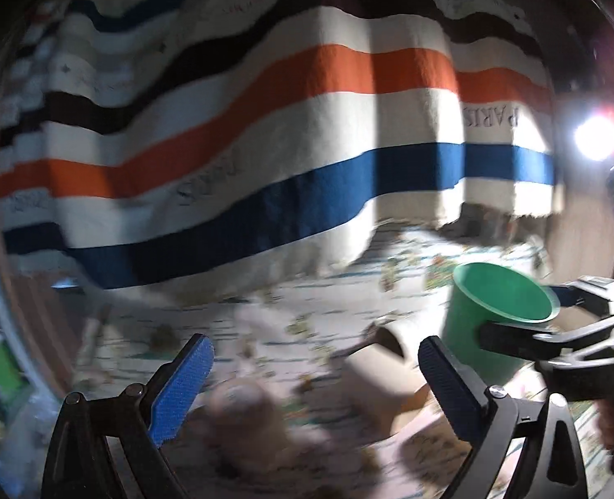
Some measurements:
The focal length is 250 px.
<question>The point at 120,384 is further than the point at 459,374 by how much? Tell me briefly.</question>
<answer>Something like 247 mm.</answer>
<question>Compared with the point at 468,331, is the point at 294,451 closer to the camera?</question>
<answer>no</answer>
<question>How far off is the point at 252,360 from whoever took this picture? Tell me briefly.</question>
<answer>Roughly 377 mm from the viewpoint.</answer>
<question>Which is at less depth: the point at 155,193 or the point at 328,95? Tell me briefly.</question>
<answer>The nearer one is the point at 328,95.</answer>
